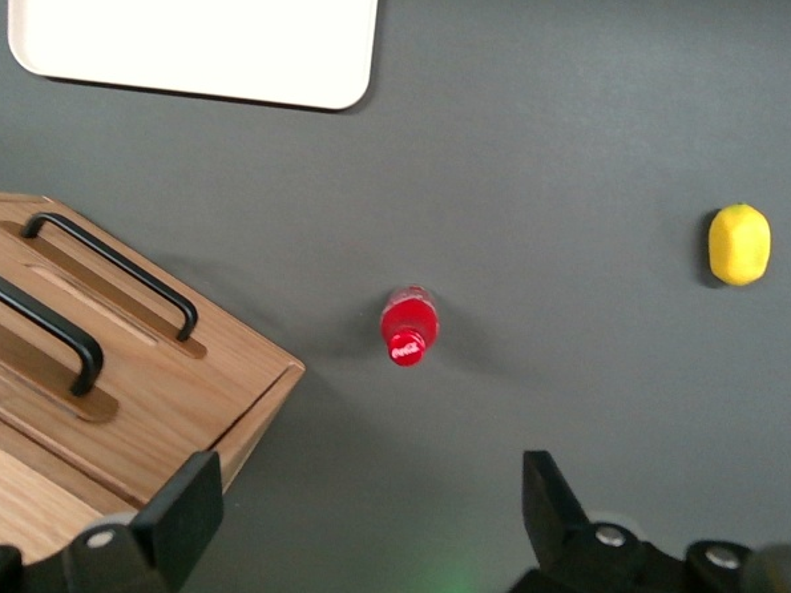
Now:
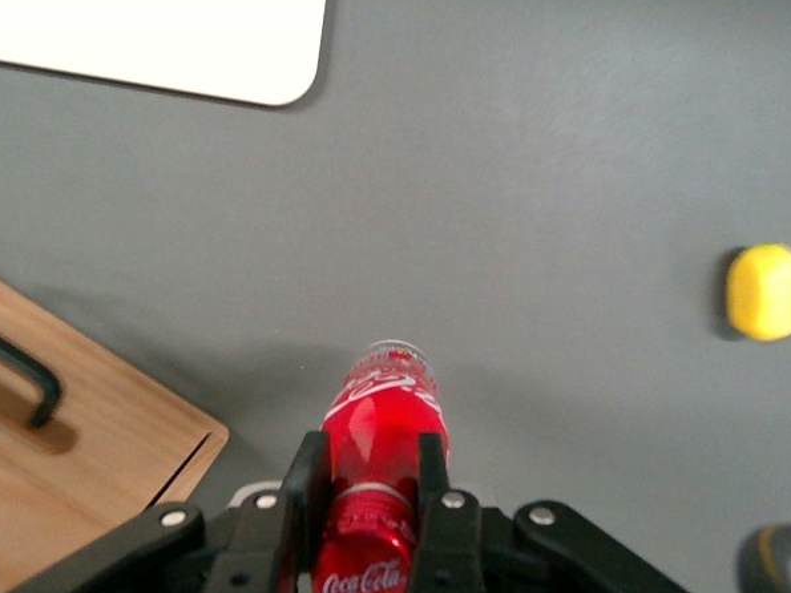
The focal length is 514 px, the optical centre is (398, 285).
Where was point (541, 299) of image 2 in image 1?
[551, 256]
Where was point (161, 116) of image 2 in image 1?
[251, 121]
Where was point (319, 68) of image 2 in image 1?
[371, 80]
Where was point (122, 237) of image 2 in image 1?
[223, 214]
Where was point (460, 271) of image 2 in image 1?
[484, 235]
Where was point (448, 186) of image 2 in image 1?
[473, 167]
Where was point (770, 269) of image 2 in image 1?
[738, 224]
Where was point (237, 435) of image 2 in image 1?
[310, 368]
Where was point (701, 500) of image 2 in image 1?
[693, 424]
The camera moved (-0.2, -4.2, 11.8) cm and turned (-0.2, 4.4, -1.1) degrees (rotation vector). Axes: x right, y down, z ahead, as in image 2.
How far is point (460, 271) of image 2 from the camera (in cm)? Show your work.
Same point in image 1: (484, 235)
Lens distortion: small
Without the rotation = (484, 235) rotated by (0.2, -4.4, 1.1) degrees = (445, 235)
Disparity in y = 235 - 271 = -36 px
Pixels from centre = 235 - 285 = -50 px
Depth = (focal length × move down - pixels from centre × move ahead) / disparity = (514 × (-4.2) - (-50) × 11.8) / (-36) = (-2158.8 - (-590)) / (-36) = -1568.8 / (-36) = 43.6 cm
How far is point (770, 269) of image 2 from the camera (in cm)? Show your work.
Same point in image 1: (738, 224)
Lens distortion: small
Without the rotation = (738, 224) rotated by (0.2, -4.4, 1.1) degrees = (685, 231)
Disparity in x = 685 - 770 = -85 px
Pixels from centre = 685 - 398 = 287 px
Depth = (focal length × move right - pixels from centre × move ahead) / disparity = (514 × (-0.2) - 287 × 11.8) / (-85) = (-102.8 - 3386.6) / (-85) = -3489.4 / (-85) = 41.1 cm
